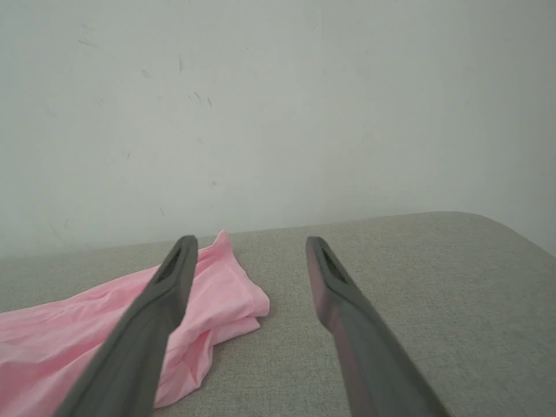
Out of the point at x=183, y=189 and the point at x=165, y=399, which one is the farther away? the point at x=183, y=189
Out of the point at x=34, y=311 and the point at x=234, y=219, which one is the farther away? the point at x=234, y=219
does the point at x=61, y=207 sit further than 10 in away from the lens yes
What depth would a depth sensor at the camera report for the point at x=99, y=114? approx. 21.3 in
